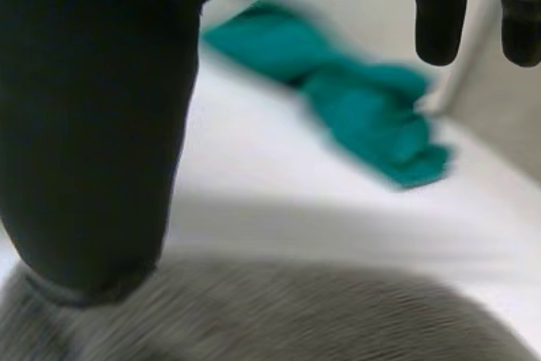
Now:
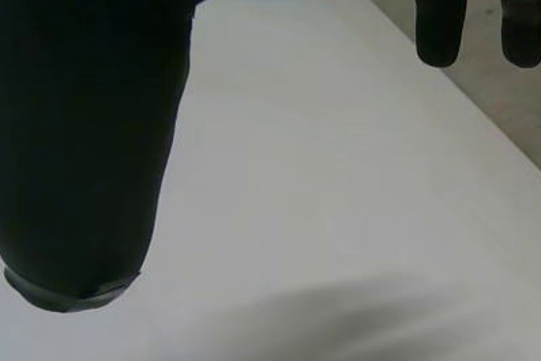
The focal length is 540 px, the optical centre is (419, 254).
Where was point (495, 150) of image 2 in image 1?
out of view
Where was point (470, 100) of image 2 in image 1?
out of view
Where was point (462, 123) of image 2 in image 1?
out of view
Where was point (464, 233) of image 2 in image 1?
out of view
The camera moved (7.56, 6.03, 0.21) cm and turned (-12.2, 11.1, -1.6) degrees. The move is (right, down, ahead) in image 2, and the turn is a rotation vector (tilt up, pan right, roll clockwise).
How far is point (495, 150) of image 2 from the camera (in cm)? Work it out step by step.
Match in image 1: out of view, so can't triangulate
Estimated depth ≈ 62.2 cm
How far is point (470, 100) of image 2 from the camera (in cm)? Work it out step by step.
Match in image 1: out of view, so can't triangulate
Estimated depth ≈ 73.6 cm
